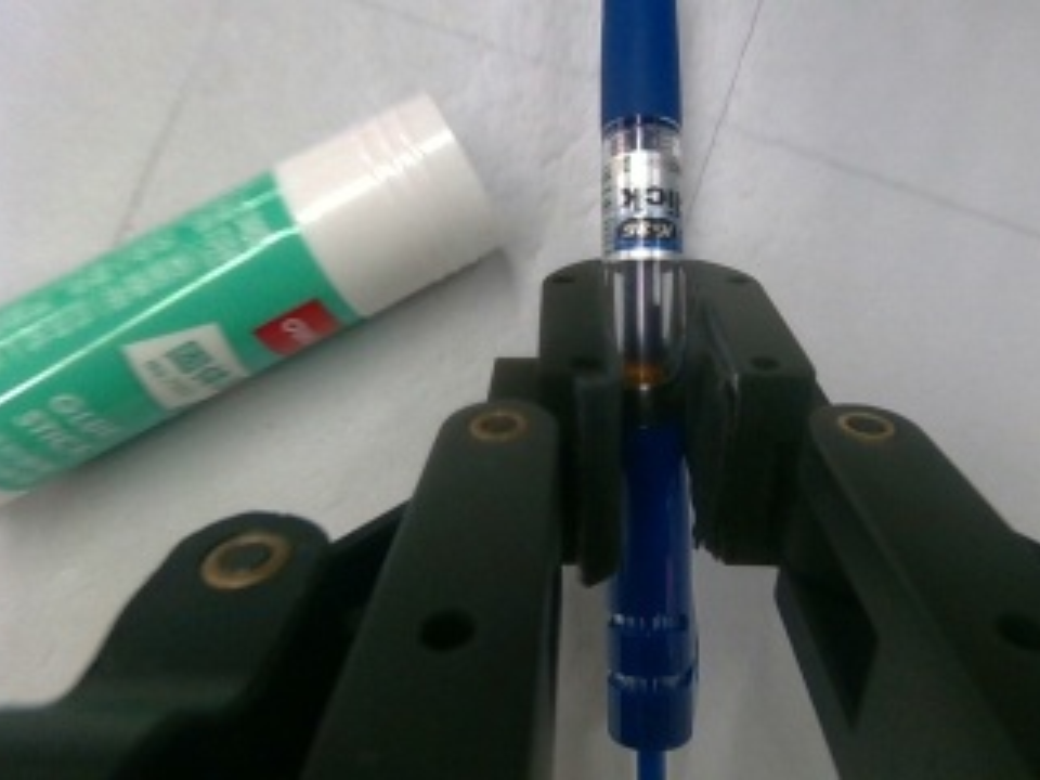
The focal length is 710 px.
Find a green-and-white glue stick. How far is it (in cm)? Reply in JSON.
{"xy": [37, 385], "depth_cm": 9.4}
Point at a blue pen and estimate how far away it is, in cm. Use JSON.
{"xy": [638, 112], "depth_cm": 9.8}
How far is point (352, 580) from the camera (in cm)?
6.8
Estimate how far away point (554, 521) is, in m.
0.067
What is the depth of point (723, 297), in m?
0.098
